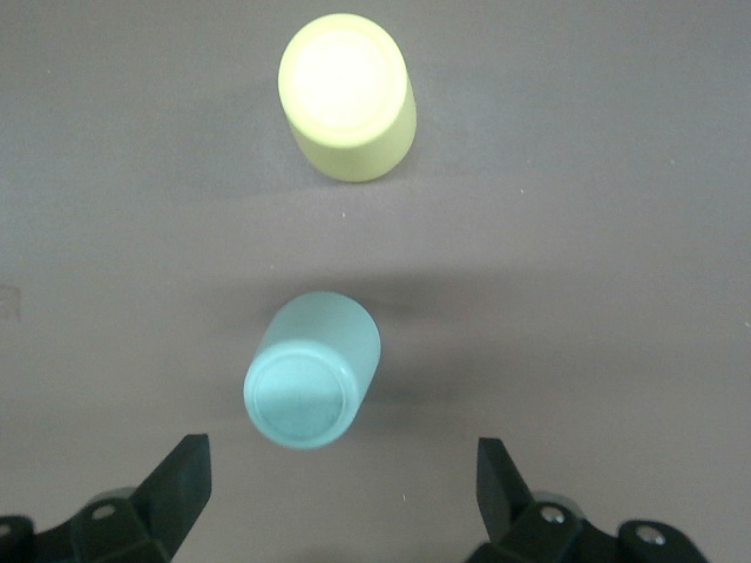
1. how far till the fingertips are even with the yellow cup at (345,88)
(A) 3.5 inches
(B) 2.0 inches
(B)
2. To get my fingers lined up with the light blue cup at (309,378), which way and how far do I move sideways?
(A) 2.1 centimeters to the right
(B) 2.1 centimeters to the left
(B)
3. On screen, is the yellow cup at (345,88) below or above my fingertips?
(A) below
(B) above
(B)
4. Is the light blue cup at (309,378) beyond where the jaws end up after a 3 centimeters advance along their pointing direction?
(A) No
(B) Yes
(B)
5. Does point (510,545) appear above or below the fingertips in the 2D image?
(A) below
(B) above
(A)
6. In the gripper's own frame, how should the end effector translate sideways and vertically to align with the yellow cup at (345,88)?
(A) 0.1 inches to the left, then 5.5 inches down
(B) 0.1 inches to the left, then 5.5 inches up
(B)
